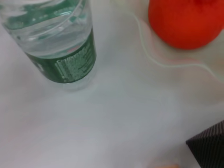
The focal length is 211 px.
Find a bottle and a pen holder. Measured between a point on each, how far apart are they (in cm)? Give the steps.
Bottle: pixel (63, 52), depth ≈ 15.6 cm
Pen holder: pixel (210, 143), depth ≈ 16.7 cm
Difference across the image ≈ 13.2 cm
Depth difference = 16.7 − 15.6 = 1.1 cm
Distance = √(difference across the image² + depth difference²) = √(13.2² + 1.1²) = 13.2 cm
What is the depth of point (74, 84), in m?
0.215
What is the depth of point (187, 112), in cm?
22.9
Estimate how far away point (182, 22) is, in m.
0.213
